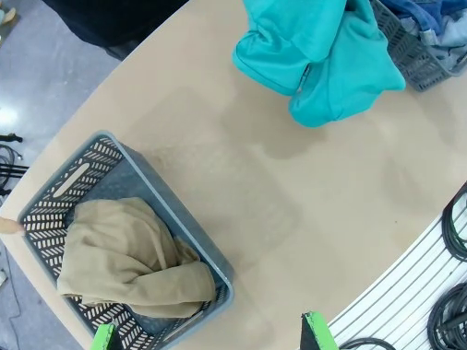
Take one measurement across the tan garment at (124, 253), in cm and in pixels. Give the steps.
Real size ≈ 21.9 cm
Endpoints: (65, 241), (208, 270)
Size in pixels = √((208 - 65)² + (270 - 241)²) = 146 px
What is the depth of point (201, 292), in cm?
45.5
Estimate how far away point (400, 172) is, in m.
0.489
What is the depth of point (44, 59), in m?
1.569
